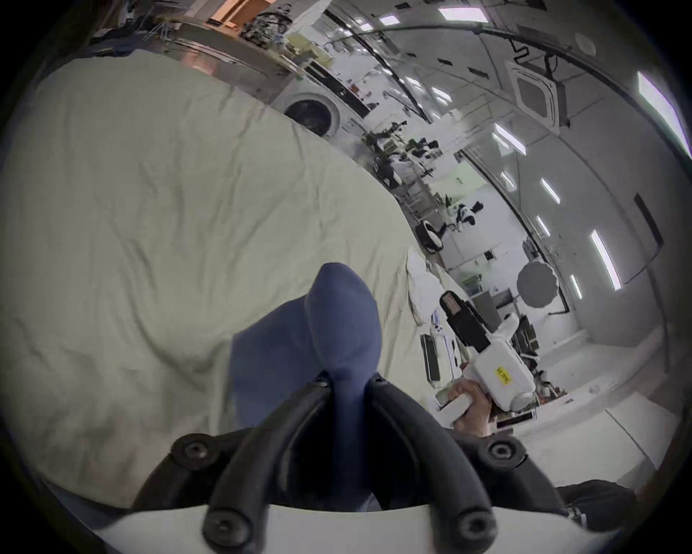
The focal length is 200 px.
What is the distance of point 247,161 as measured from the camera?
0.38 meters

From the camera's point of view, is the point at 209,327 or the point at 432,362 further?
the point at 432,362

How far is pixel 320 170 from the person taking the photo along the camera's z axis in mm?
628

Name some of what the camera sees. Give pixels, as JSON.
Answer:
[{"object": "cloth", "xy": [342, 326]}]

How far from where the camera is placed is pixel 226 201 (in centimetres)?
30.3

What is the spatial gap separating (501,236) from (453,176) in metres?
2.06

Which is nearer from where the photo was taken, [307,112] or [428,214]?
[307,112]

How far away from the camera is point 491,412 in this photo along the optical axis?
0.23 metres

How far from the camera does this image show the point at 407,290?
2.281 feet

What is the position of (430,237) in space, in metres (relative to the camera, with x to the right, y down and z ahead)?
(1.687, -0.796, 3.851)

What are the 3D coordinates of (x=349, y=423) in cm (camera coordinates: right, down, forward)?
(0.1, 6.8, 8.0)

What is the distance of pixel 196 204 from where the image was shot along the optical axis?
0.841ft

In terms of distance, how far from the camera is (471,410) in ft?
0.77

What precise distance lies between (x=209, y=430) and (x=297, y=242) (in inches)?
13.82

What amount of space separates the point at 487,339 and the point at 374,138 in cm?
706.6

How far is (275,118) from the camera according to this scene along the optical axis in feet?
1.94

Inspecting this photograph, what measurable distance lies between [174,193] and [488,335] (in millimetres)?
542

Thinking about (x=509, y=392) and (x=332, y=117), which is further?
(x=332, y=117)
